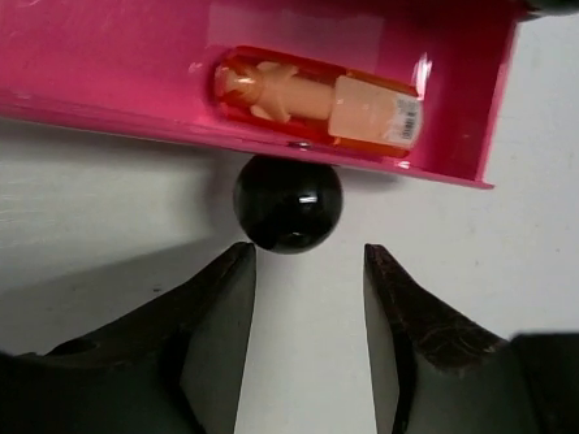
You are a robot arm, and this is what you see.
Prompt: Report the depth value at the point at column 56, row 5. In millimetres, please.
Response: 117 millimetres, roughly.

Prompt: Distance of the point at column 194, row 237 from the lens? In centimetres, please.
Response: The point at column 194, row 237 sits about 16.2 centimetres away.

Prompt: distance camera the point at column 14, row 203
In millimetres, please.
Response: 127 millimetres from the camera.

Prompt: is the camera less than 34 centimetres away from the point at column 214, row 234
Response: Yes.

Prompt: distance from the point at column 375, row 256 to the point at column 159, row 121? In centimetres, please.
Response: My estimate is 6.7 centimetres.

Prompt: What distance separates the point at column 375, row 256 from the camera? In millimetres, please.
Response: I'd say 127 millimetres.

